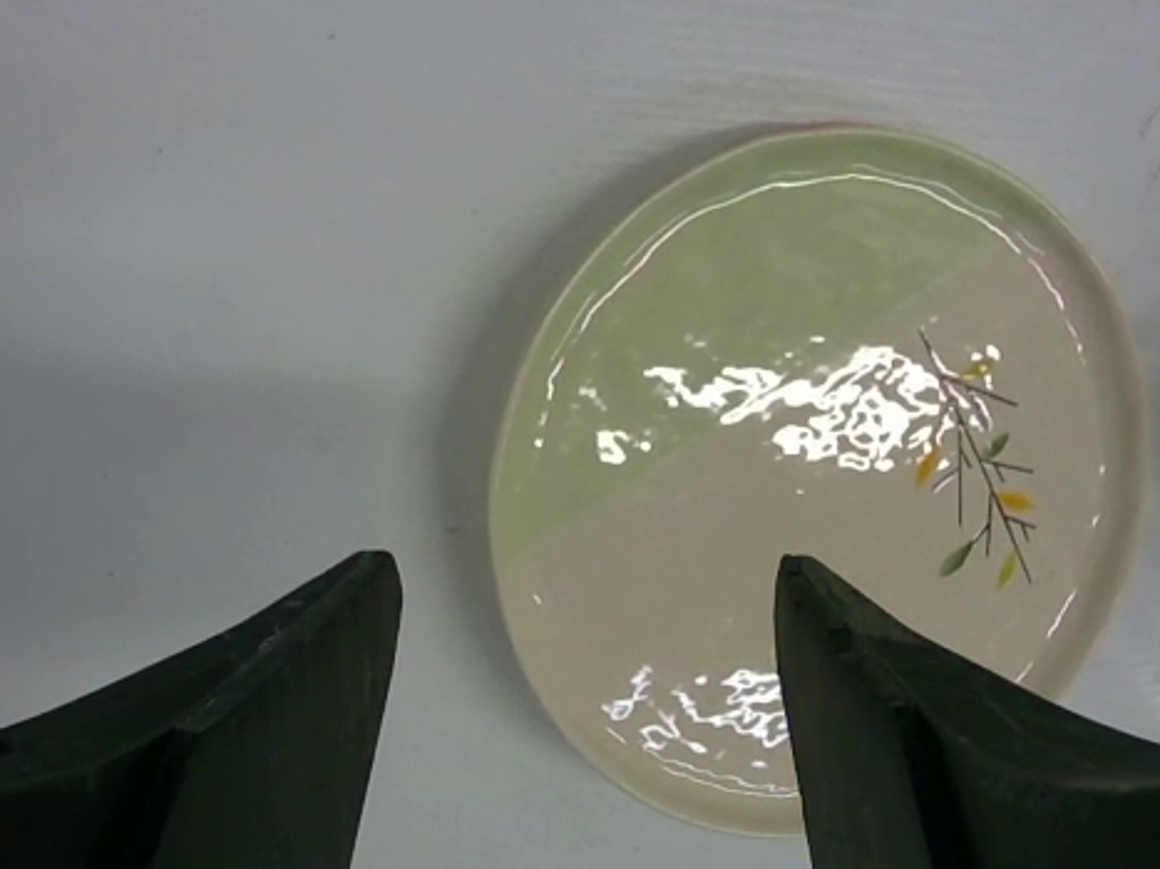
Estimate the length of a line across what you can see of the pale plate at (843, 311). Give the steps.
Physical span ≈ 20.5 cm
Edge pixels: (510, 628), (1113, 301)
Span in pixels = √((1113 − 510)² + (628 − 301)²) = 686 px
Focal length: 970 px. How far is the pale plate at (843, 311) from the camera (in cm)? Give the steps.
Distance from the camera = focal length × physical span ÷ span in pixels = 970 × 20.5 ÷ 686 = 29.0 cm
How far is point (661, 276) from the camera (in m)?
0.260
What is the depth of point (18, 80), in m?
0.229
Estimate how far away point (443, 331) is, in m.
0.264
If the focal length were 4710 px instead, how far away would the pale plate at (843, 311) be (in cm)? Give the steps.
Distance from the camera = focal length × physical span ÷ span in pixels = 4710 × 20.5 ÷ 686 = 140.8 cm
